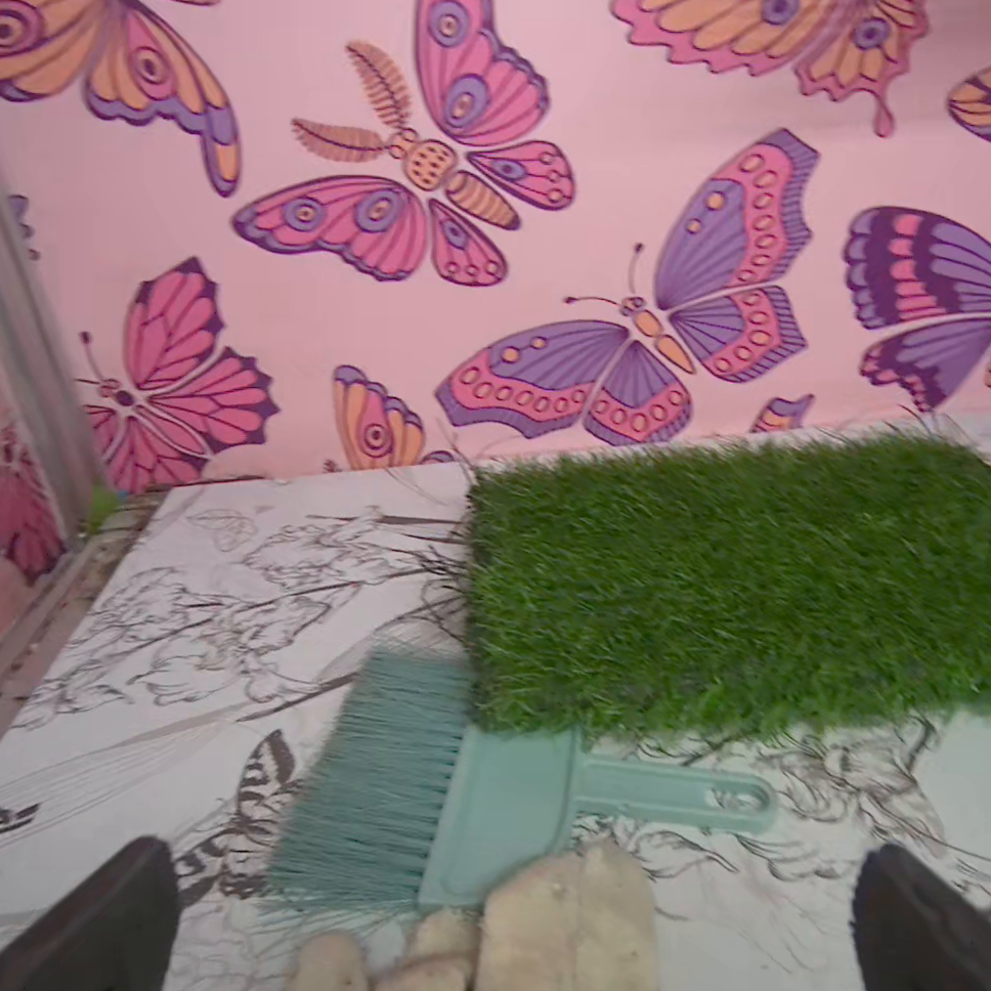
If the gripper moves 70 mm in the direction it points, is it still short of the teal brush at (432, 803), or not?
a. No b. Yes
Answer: b. Yes
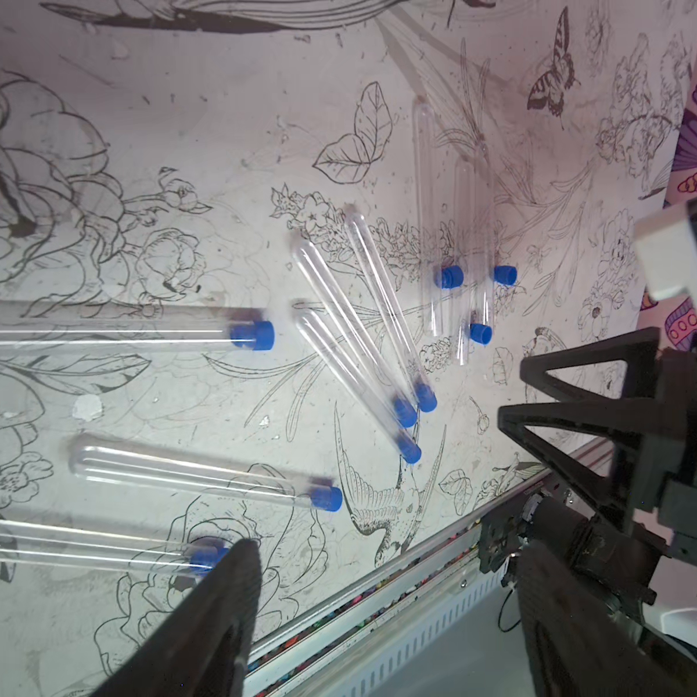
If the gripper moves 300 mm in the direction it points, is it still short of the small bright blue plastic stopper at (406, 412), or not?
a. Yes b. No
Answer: b. No
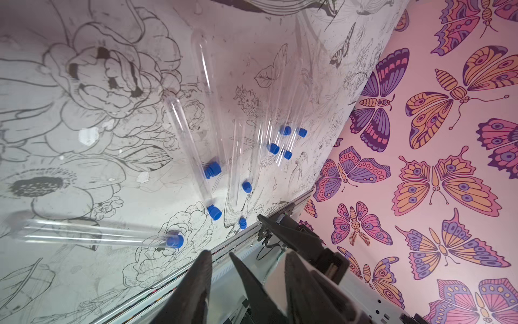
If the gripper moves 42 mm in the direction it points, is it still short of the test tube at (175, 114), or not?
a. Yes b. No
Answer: a. Yes
